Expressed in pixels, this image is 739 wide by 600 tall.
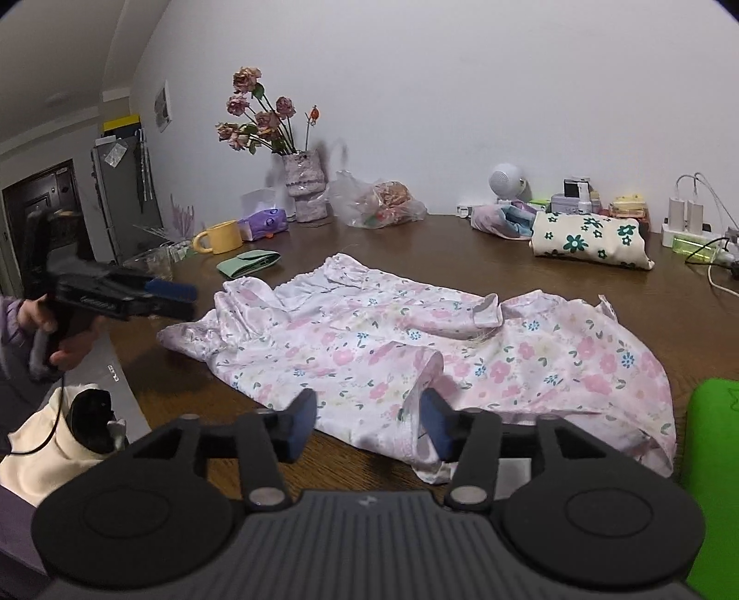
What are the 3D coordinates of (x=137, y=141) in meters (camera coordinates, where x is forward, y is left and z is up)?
(2.523, 2.284, 1.697)

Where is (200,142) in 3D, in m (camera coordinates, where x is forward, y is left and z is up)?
(1.731, 1.031, 1.038)

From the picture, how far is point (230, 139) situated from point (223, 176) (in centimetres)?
74.8

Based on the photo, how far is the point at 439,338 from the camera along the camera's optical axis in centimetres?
31.4

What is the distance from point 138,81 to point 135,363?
3701mm

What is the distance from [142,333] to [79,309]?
234 millimetres

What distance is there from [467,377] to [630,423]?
132 millimetres

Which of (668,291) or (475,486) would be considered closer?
(475,486)

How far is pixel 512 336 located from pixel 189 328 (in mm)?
347

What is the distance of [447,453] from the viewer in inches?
3.57

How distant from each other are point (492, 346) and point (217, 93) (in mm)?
1881

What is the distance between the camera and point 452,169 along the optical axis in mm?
809

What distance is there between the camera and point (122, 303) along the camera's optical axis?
231mm

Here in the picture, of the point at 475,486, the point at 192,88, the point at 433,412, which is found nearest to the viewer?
the point at 475,486

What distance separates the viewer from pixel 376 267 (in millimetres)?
536

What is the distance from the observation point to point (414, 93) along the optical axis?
77.2cm

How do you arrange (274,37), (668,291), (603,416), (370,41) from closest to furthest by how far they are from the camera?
(603,416) → (668,291) → (370,41) → (274,37)

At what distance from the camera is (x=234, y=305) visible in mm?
387

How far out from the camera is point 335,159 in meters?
1.06

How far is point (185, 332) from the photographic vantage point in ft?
1.20

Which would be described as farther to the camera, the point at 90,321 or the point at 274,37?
the point at 274,37

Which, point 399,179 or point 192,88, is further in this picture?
point 192,88

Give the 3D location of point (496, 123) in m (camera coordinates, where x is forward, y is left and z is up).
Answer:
(0.674, -0.289, 0.439)
